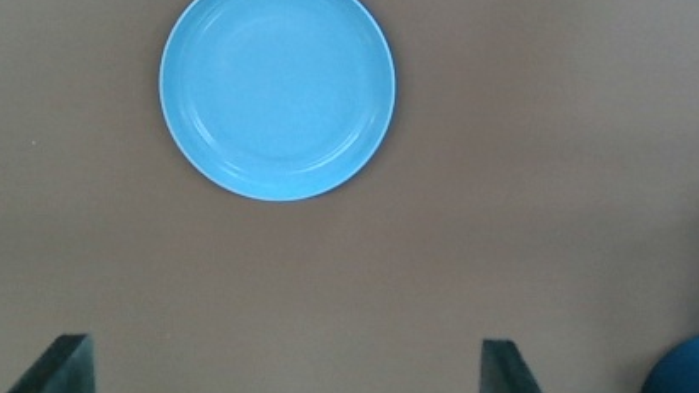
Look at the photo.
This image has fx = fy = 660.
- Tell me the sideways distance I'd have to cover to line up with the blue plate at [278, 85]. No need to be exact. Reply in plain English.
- Should be 4cm left.
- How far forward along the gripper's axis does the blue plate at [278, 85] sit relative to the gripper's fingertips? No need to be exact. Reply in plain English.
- That'd be 41cm.
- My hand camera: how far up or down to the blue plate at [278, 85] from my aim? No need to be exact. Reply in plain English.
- Shift 4cm up to line up.
